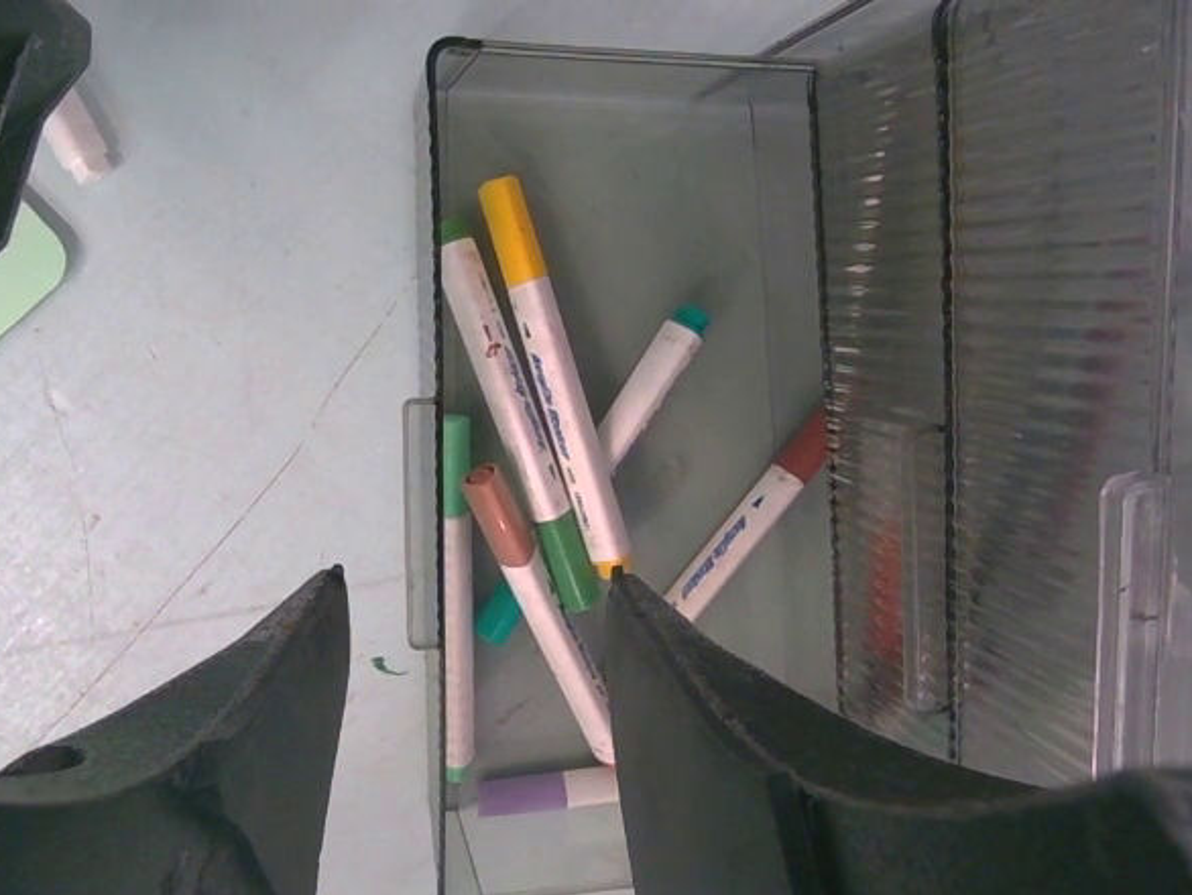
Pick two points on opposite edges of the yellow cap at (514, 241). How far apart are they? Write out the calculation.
True size ≈ 3.0 cm
Endpoints: (495, 180), (527, 281)
Size in the image = √((527 − 495)² + (281 − 180)²) = 106 px
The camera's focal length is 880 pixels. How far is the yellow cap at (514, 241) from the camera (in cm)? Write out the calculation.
Distance = focal length × true size / size in the image = 880 × 3.0 / 106 = 24.9 cm
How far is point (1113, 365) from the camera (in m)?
0.14
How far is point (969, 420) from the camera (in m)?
0.18
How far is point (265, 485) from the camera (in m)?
0.27
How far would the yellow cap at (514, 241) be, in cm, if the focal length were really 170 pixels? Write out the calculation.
Distance = focal length × true size / size in the image = 170 × 3.0 / 106 = 4.8 cm
